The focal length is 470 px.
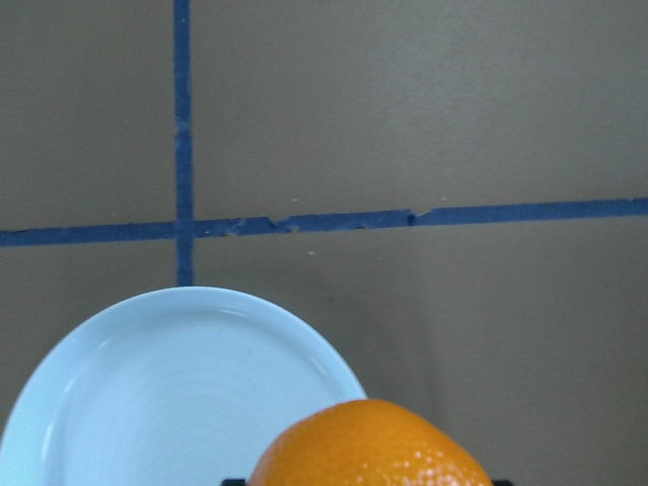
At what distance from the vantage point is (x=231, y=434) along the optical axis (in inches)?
9.55

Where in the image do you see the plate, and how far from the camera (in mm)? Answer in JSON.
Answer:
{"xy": [172, 395], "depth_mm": 245}

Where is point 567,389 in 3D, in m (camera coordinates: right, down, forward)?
(0.129, 0.079, 0.250)

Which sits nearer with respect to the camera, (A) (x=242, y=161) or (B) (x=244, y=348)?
(B) (x=244, y=348)

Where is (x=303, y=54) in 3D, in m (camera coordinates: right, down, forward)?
(-0.013, -0.110, 0.274)

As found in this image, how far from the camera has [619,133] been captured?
0.269 m

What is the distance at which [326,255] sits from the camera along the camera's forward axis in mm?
259

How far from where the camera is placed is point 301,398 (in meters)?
0.243

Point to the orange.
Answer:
[371,446]

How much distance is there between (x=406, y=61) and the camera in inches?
10.79

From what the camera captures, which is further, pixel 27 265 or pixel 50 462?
pixel 27 265

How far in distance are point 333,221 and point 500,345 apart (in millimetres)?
113

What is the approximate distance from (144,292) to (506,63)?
0.806 ft

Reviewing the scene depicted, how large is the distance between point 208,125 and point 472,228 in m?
0.162

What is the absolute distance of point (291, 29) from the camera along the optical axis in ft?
0.909

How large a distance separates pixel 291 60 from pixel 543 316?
0.665 feet

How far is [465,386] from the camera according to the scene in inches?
9.84

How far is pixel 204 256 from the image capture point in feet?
0.853
